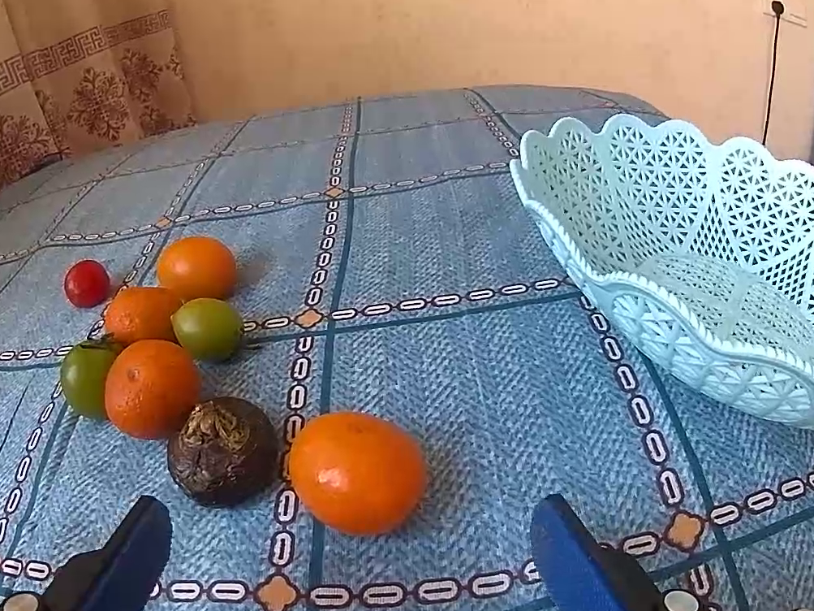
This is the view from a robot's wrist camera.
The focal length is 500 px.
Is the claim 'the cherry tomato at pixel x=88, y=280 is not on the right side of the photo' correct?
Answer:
Yes
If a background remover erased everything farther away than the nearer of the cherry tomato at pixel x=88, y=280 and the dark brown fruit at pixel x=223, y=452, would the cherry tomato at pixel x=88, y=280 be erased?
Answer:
Yes
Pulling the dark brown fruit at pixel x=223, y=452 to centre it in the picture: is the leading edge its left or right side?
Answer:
Right
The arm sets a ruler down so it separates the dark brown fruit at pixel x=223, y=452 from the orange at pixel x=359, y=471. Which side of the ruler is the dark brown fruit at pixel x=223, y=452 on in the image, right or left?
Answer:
Left
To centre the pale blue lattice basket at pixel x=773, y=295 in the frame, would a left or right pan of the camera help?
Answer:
Right
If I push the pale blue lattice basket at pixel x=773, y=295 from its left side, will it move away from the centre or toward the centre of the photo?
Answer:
Away from the centre
